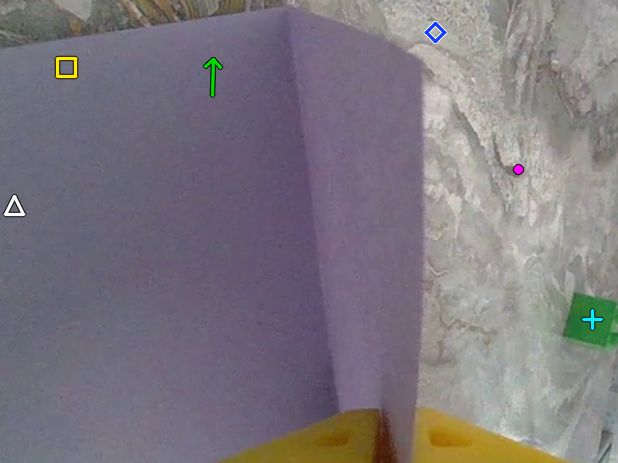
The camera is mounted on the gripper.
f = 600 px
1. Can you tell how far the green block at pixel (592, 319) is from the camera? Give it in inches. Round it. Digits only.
15
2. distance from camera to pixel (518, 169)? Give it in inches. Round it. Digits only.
10
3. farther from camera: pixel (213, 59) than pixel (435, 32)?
Nope
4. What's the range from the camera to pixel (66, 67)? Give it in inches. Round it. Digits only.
4
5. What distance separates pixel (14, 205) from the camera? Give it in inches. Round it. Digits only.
4
